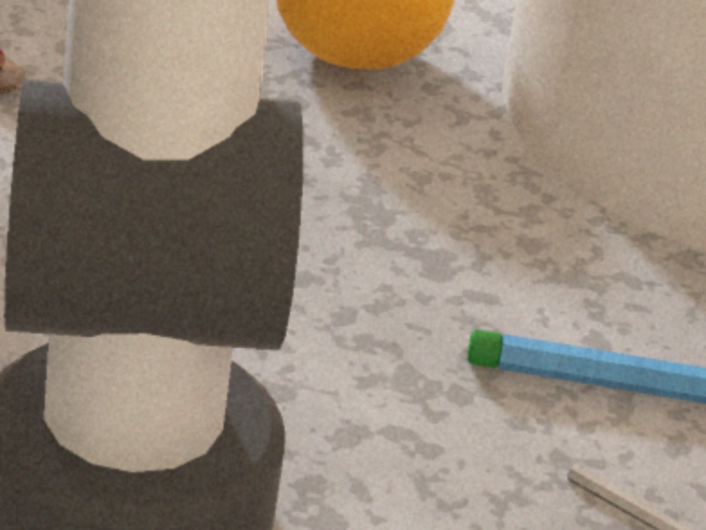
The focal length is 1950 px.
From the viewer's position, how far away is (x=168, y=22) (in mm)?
418

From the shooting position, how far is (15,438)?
0.471m

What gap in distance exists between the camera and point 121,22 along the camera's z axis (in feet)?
1.376

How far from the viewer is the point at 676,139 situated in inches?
24.93

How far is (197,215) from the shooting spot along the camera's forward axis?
425 millimetres

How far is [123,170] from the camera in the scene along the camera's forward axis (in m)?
0.424

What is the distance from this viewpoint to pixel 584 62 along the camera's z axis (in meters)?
0.649

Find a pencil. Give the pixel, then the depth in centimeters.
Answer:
(611, 370), 57.4 centimeters

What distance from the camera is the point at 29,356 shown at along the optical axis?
0.498m
